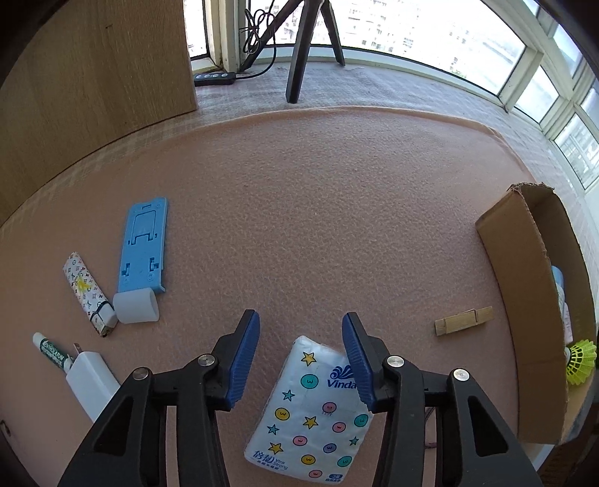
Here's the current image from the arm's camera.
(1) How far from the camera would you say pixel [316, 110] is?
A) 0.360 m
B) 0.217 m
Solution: B
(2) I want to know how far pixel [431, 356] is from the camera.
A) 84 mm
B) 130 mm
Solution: B
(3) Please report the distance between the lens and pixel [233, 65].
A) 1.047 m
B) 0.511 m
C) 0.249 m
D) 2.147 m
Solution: C
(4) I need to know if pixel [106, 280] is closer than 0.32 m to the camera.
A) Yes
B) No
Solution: A
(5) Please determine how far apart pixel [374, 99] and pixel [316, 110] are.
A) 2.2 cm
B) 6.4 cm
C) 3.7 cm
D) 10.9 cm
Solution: D
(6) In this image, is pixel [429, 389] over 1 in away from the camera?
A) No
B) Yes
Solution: B
